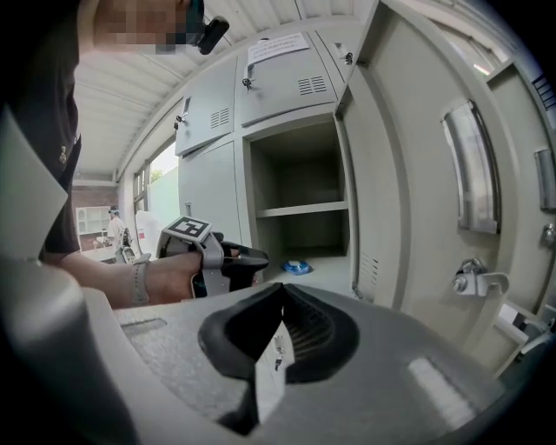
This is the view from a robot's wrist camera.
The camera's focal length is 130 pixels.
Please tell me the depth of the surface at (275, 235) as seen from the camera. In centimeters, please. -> Roughly 59.6 centimeters.
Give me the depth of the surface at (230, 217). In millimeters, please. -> Roughly 355 millimeters.
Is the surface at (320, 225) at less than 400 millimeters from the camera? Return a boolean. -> False
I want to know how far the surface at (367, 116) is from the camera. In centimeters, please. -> Roughly 14.0 centimeters.
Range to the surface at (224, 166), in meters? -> Roughly 0.350 meters.
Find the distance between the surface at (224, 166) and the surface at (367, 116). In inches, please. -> Roughly 14.1 inches.
